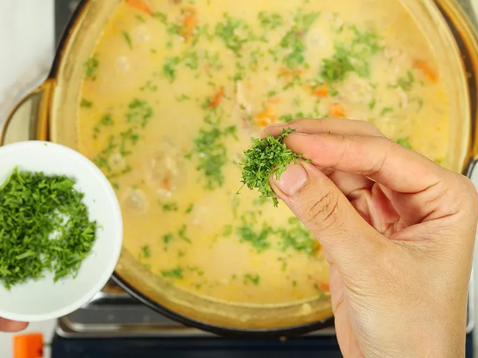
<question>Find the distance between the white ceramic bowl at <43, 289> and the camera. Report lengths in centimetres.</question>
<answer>Approximately 40.7 cm.</answer>
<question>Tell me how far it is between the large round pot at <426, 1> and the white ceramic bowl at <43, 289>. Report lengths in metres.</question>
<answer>Looks like 0.263 m.</answer>
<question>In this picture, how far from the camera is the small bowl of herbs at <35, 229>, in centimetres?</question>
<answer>Estimated at 40.8 cm.</answer>
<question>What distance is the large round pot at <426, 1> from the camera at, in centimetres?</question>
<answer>Depth: 42.8 cm.</answer>
